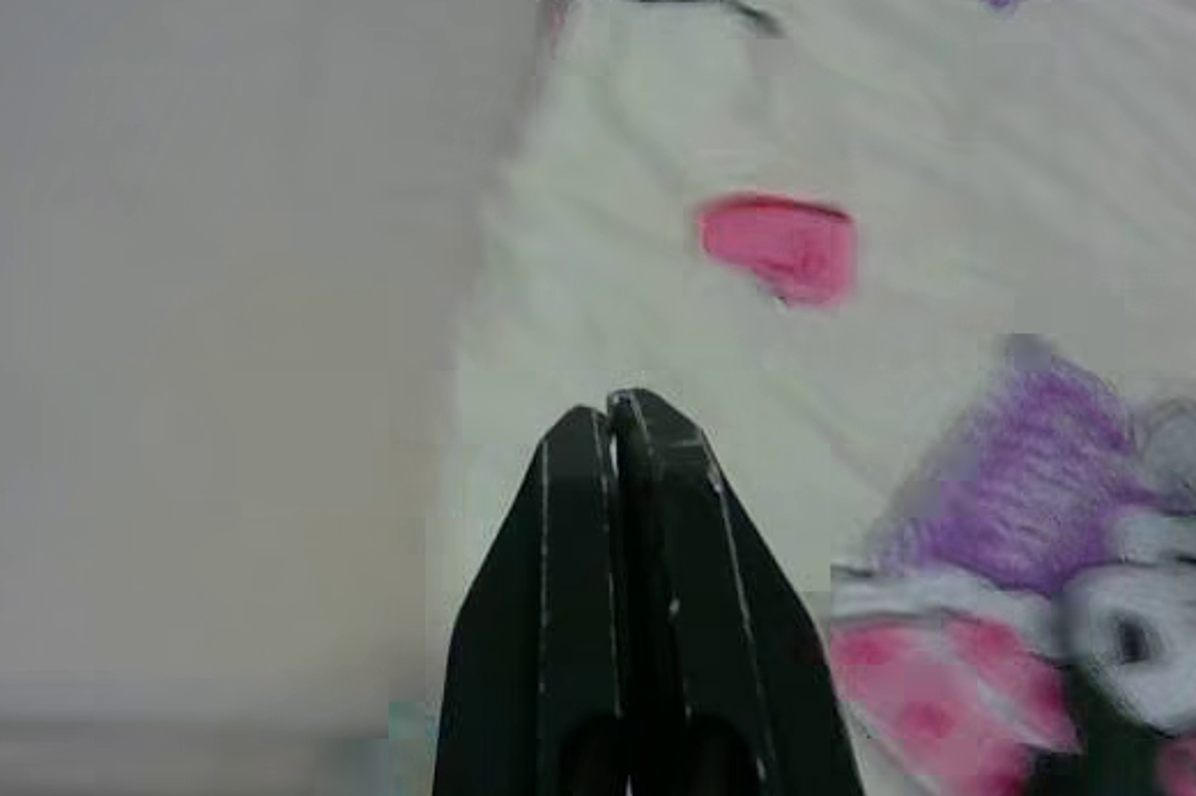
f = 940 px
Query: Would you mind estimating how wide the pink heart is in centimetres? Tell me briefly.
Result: 6.7 cm, roughly.
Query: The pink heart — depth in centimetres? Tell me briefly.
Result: Roughly 39.6 cm from the viewpoint.
